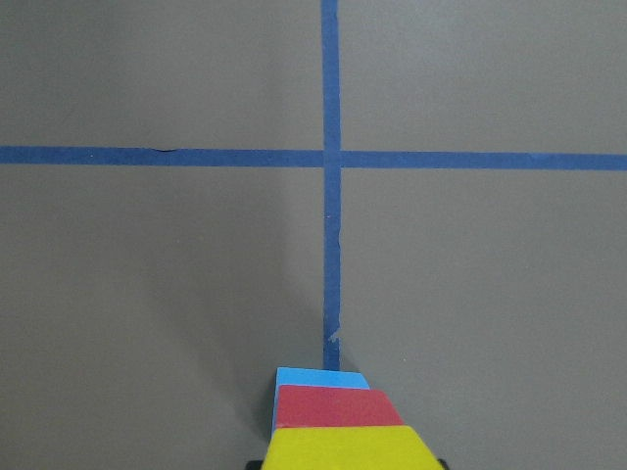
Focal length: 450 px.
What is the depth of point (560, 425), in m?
0.277
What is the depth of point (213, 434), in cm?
26.3
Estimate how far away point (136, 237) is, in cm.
25.9
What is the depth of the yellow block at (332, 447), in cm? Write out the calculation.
Physical size ≈ 5.1 cm
Edges: (268, 447), (427, 447)
Size in the image = 427 − 268 = 159 px
Distance = focal length × physical size / size in the image = 450 × 5.1 / 159 = 14.4 cm
